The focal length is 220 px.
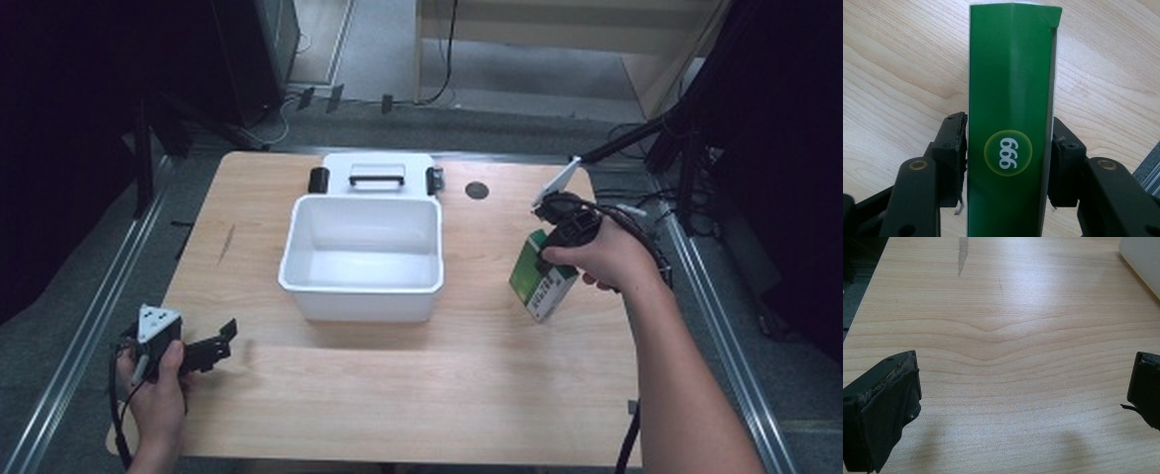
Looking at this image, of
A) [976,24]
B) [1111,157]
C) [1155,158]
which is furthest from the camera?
[1155,158]

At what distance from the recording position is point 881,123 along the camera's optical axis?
208mm

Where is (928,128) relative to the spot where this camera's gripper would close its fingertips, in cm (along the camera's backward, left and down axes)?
(-10.0, 7.3, 0.4)

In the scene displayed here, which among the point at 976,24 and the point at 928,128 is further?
the point at 928,128

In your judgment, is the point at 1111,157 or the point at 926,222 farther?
the point at 1111,157

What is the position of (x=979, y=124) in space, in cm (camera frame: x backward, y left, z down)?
(-7.8, 0.8, 0.2)

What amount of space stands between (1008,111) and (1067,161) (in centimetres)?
2.8

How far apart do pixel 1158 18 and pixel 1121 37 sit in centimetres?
3.4

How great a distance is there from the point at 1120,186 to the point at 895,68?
202 mm

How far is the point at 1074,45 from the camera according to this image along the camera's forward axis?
0.206 meters

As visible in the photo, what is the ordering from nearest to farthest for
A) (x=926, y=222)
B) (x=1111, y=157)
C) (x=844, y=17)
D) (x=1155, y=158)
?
(x=926, y=222)
(x=844, y=17)
(x=1111, y=157)
(x=1155, y=158)

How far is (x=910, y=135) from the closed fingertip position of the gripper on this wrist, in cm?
13.6

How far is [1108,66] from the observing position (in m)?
0.213

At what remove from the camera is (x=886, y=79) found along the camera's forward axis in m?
0.199

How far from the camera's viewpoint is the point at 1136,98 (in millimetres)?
222

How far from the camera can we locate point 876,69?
196 mm

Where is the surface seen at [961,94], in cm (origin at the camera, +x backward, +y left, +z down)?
(-20.8, 3.9, -2.4)

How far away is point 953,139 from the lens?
3.17 inches

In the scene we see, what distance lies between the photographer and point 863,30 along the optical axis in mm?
188

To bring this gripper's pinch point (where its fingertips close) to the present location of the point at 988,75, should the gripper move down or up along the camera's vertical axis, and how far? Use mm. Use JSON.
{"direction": "up", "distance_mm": 21}

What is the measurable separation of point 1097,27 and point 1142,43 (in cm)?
4.6

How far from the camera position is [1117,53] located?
0.211m

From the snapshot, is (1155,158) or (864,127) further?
(1155,158)

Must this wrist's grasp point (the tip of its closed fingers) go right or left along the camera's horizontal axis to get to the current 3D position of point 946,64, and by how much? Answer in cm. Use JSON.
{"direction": "left", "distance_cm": 5.1}

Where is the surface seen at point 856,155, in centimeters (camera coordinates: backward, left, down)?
(-21.3, 15.3, 3.9)

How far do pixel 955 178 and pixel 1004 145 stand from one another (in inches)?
0.85

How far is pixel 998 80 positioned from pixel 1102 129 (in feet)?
0.607
